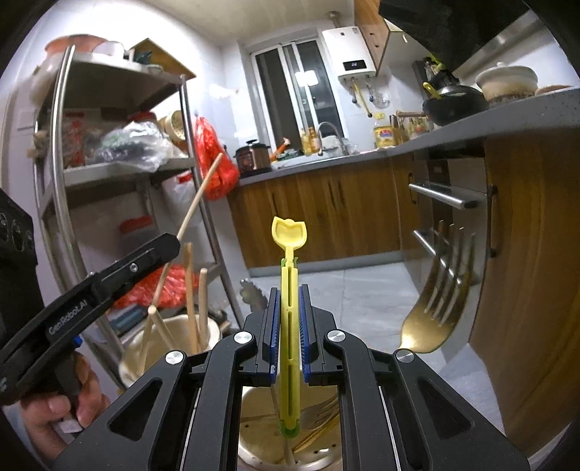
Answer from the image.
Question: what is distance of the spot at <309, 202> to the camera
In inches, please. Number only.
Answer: 58.9

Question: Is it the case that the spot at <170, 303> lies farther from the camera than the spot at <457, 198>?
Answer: Yes.

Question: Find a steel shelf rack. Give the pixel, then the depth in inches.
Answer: <120, 174>, 17.5 inches

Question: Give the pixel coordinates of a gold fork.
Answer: <433, 308>

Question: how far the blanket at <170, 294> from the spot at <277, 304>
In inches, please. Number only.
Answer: Not visible.

